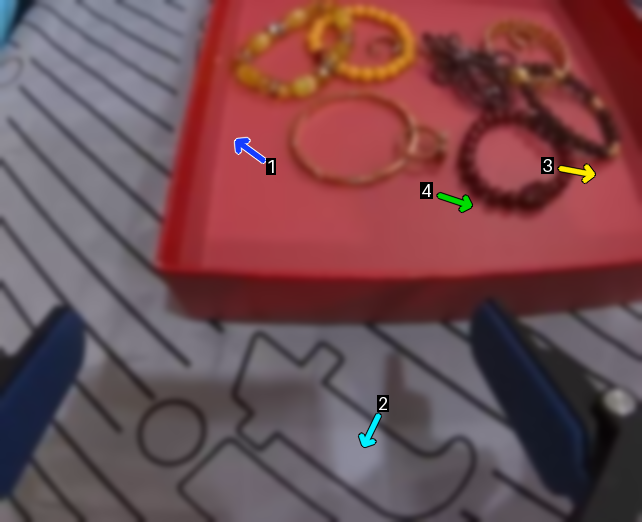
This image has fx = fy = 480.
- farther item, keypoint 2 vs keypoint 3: Keypoint 3
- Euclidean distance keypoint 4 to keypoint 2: 11.1 cm
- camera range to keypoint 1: 21.6 cm
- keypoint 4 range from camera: 20.6 cm
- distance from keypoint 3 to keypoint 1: 18.1 cm
